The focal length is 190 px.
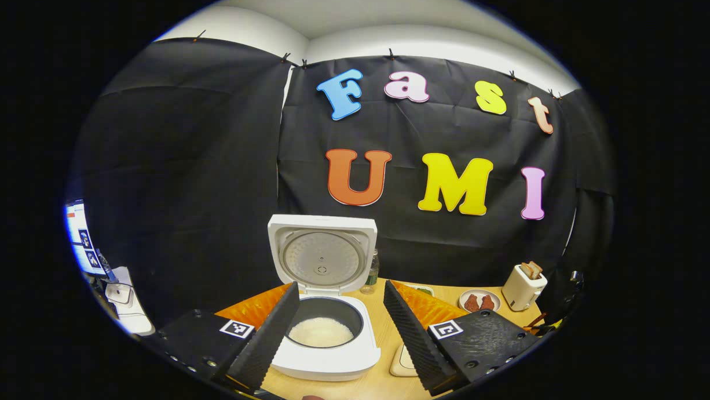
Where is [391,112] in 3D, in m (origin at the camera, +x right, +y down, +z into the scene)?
(0.171, -0.461, 0.761)

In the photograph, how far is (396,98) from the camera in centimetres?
73.8

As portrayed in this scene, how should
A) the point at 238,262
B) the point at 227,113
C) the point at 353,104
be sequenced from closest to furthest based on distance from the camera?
the point at 227,113, the point at 238,262, the point at 353,104

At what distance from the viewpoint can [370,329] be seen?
0.975ft

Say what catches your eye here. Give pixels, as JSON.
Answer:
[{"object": "toaster", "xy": [523, 287]}, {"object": "rice cooker", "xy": [326, 346]}, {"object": "small bottle", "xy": [372, 272]}, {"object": "desk", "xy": [384, 381]}]

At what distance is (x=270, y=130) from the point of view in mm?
805

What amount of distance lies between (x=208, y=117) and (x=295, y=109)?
473 millimetres

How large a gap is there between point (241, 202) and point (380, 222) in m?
0.644

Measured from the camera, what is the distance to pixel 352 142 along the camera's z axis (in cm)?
82.9

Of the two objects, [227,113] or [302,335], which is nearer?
[302,335]

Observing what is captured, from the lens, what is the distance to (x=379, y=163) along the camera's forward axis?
2.655ft

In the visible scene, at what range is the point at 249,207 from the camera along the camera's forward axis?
2.508ft

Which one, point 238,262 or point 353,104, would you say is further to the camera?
point 353,104

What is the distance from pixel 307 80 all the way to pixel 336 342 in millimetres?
1298

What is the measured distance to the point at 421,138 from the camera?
735 mm

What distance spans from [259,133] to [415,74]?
845mm

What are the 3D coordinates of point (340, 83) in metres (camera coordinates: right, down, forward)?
(-0.069, -0.709, 0.800)

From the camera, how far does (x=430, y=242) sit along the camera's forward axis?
0.755 meters
